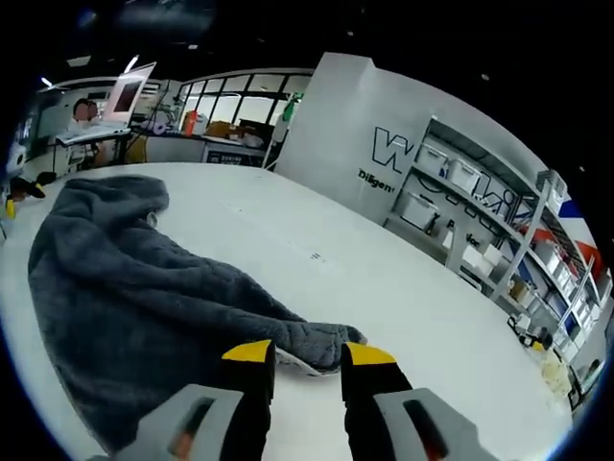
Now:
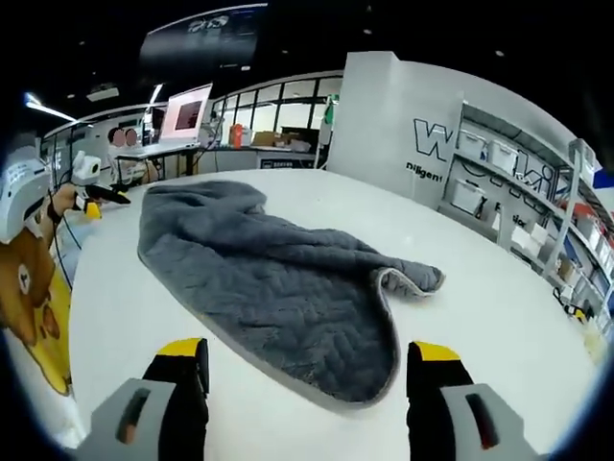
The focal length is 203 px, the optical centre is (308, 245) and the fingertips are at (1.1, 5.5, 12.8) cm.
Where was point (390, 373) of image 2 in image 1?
out of view
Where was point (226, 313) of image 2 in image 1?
[64, 374]
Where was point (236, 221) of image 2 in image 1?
[93, 245]
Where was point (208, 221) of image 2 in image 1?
[77, 240]
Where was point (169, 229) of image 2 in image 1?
[50, 244]
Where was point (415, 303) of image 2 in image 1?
[312, 382]
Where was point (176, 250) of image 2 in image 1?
[43, 277]
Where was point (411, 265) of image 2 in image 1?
[307, 332]
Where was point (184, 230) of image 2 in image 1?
[56, 249]
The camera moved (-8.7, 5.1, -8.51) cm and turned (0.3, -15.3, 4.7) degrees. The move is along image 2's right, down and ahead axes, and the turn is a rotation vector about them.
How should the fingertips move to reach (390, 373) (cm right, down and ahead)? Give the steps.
Match in image 1: out of view, so can't triangulate
Estimated depth: about 13.7 cm
Right of the camera: about 7.0 cm
Down from the camera: about 10.8 cm
From the fingertips = (right, down, depth) - fingertips = (7.0, 10.8, 13.7) - (1.1, 5.5, 12.8) = (5.9, 5.3, 0.9) cm
Between the fingers? no
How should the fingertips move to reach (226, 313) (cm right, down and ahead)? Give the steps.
Match in image 1: (64, 374)
Lens distortion: too large to triangulate
Estimated depth: about 16.8 cm
Right of the camera: about -7.5 cm
Down from the camera: about 6.2 cm
From the fingertips = (right, down, depth) - fingertips = (-7.5, 6.2, 16.8) - (1.1, 5.5, 12.8) = (-8.6, 0.7, 4.0) cm
Between the fingers? no
